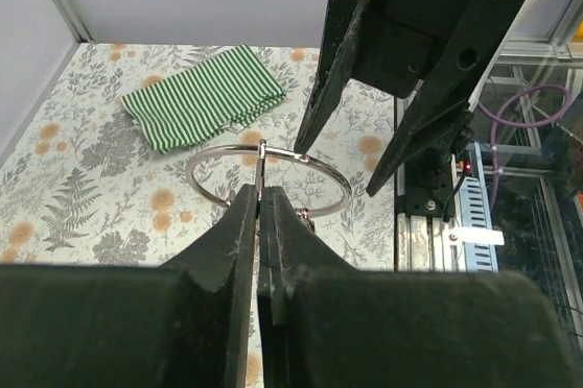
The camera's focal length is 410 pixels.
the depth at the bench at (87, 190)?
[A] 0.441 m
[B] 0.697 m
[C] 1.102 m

[B] 0.697 m

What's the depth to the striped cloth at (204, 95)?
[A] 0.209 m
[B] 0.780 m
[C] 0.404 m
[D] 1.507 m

[B] 0.780 m

